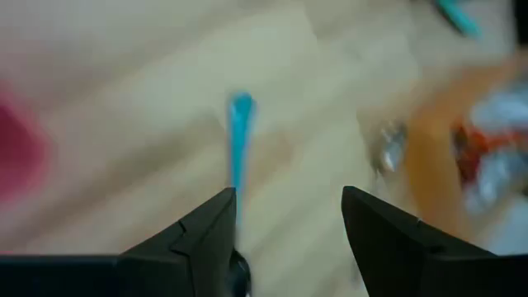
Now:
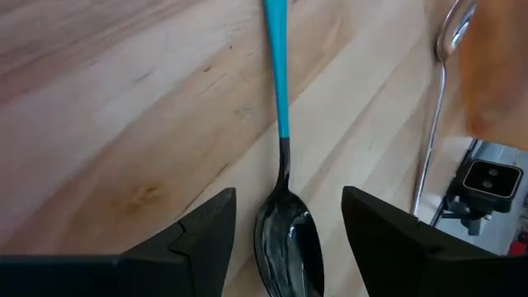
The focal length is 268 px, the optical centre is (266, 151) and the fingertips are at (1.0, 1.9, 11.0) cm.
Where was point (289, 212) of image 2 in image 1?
[235, 266]
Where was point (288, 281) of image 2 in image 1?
out of view
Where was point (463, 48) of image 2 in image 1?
[404, 162]
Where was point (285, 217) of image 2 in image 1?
[232, 269]
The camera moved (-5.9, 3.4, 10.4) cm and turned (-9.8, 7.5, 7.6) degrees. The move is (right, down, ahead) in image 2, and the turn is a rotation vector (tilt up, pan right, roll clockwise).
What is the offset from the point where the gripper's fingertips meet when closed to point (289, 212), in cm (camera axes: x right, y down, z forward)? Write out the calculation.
Match in image 1: (235, 266)
Lens distortion: small
Corrected for the turn = (235, 266) rotated by (9.8, -7.5, -7.6) degrees = (214, 222)
Shift in x = 214 - 289 = -75 px
Pixels from centre = 214 - 266 = -52 px
Depth = (focal length * move right - pixels from centre * move ahead) / shift = (268 * (-5.9) - (-52) * 10.4) / (-75) = (-1581.2 - (-540.8)) / (-75) = -1040.4 / (-75) = 13.9 cm
Right of the camera = (x - centre x) * depth / focal length = (289 - 266) * 13.9 / 268 = 1.2 cm
Down from the camera = (y - centre y) * depth / focal length = (212 - 151) * 13.9 / 268 = 3.2 cm
Offset = (right, down, depth) - fingertips = (1.2, 3.2, 13.9) - (1.0, 1.9, 11.0) = (0.2, 1.3, 2.9) cm
Would closing now pinch that exact spot? no
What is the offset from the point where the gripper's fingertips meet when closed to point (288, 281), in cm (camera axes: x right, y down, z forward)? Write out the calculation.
Match in image 1: out of view, so can't triangulate
Estimated depth ≈ 12.5 cm
Right of the camera = (x - centre x) * depth / focal length = (288 - 266) * 12.5 / 268 = 1.0 cm
Down from the camera = (y - centre y) * depth / focal length = (281 - 151) * 12.5 / 268 = 6.1 cm
Offset = (right, down, depth) - fingertips = (1.0, 6.1, 12.5) - (1.0, 1.9, 11.0) = (0.0, 4.2, 1.5) cm
Would closing now pinch that exact spot? no
